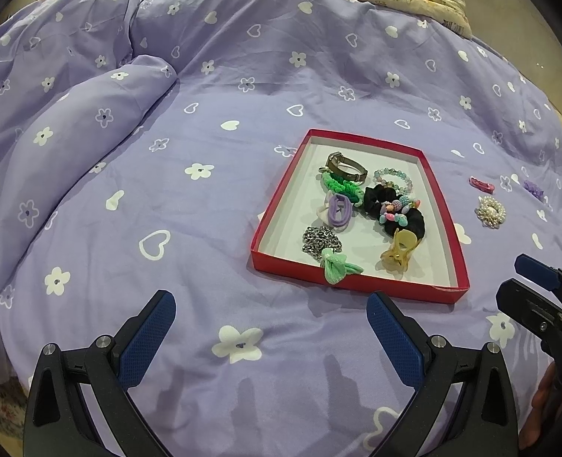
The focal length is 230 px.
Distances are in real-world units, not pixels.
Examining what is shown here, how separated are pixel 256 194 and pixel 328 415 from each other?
25.1 centimetres

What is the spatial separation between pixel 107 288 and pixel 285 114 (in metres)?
0.44

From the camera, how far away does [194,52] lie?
17.98 inches

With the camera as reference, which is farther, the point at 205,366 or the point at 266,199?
the point at 266,199

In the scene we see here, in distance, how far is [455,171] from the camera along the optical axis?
33.4 centimetres

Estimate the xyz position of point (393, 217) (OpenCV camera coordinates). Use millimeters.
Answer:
(122, -12, 228)

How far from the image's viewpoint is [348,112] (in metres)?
0.44

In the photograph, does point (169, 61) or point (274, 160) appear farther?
point (169, 61)

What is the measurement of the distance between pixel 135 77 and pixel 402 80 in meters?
0.66

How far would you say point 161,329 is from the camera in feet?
0.29

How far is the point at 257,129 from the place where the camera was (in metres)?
0.40

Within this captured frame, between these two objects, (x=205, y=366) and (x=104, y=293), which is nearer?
(x=205, y=366)

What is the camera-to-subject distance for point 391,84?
1.450 feet

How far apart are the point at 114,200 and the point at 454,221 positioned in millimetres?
486

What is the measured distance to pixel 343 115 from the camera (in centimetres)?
43.4

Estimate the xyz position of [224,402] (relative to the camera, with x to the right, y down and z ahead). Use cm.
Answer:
(-4.1, 13.0, 13.2)

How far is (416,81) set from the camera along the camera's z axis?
1.416ft
